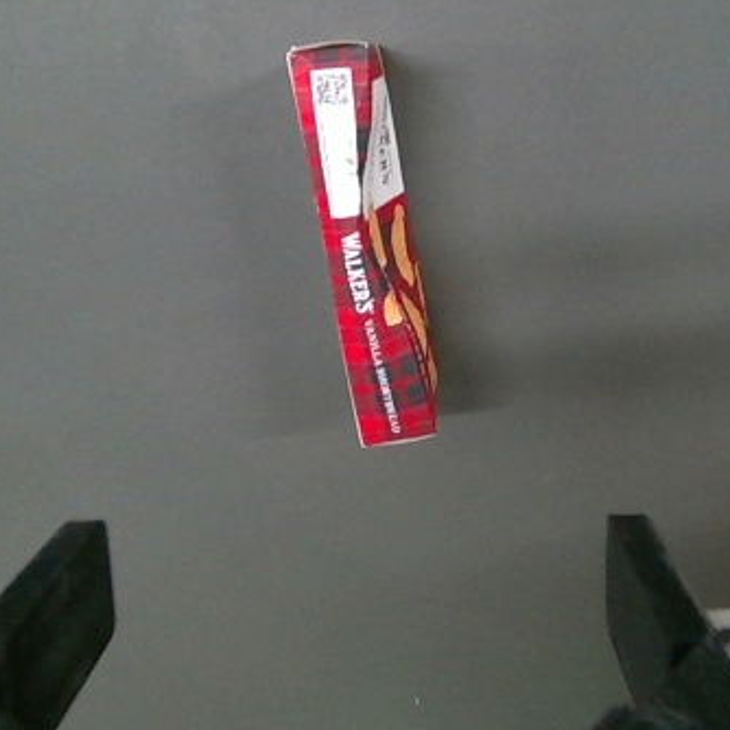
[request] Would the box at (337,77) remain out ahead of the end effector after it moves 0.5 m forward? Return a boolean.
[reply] False
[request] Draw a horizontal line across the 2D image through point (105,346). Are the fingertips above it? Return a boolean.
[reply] False
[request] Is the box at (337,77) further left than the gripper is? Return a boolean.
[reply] True
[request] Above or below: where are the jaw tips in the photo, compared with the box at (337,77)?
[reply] Below
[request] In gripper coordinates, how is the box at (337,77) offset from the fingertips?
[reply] Left: 0.024 m, then up: 0.094 m, then forward: 0.272 m
